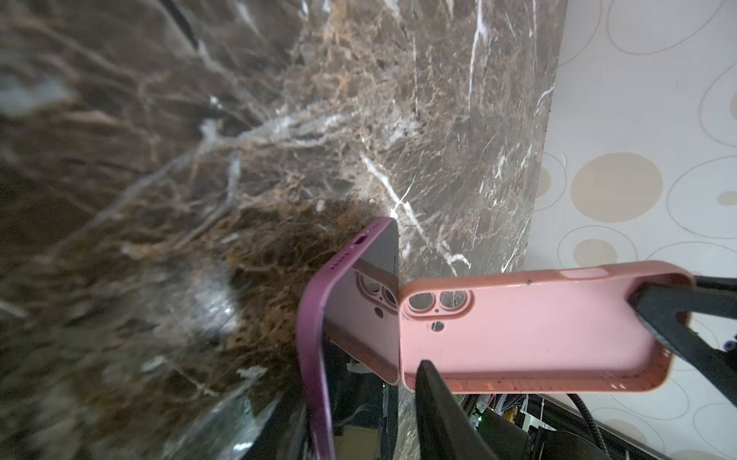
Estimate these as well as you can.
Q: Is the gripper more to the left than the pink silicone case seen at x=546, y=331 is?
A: Yes.
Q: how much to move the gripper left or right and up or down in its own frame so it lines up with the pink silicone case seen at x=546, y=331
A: Right: 10.7 cm, then down: 2.9 cm.
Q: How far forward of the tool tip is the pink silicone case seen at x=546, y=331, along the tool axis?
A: About 4.7 cm.
